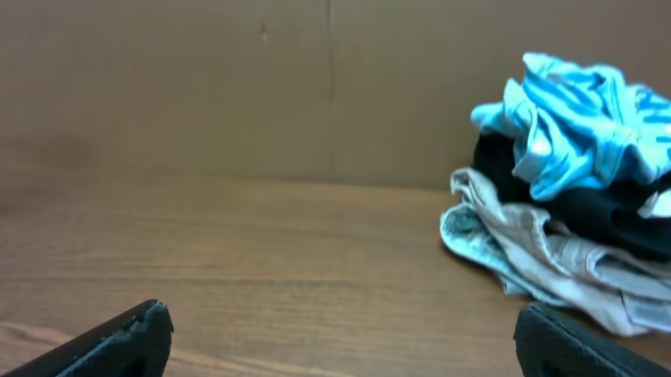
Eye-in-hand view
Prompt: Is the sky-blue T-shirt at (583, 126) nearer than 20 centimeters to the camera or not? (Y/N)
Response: N.

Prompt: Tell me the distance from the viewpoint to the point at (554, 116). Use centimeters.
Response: 34.6

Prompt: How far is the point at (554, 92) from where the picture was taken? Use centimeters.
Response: 35.1

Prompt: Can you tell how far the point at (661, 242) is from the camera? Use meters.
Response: 0.287

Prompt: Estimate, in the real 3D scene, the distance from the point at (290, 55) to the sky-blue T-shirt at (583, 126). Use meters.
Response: 0.409

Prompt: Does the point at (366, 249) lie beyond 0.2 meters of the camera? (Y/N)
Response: Y.

